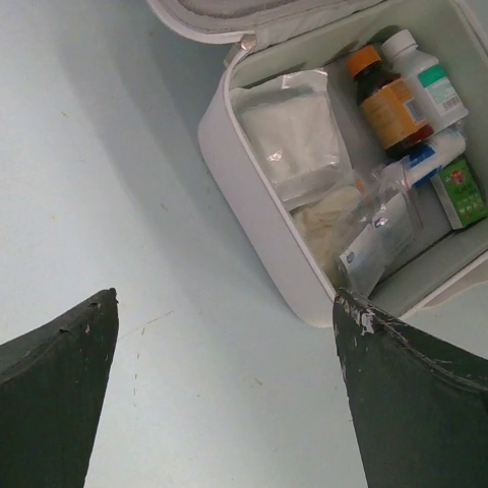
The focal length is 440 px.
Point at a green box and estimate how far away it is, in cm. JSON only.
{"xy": [454, 182], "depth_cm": 41.4}
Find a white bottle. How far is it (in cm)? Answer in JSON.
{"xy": [415, 65], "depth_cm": 40.1}
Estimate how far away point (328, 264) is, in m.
0.35
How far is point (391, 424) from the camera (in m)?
0.10
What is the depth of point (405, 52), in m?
0.41
